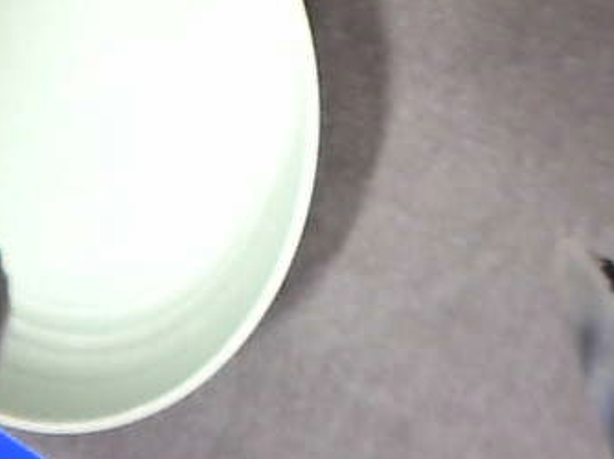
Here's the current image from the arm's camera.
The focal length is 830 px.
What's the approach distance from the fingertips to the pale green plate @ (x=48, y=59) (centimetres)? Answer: Roughly 14.4 cm
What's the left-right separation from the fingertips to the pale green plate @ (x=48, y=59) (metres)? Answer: Left by 0.079 m
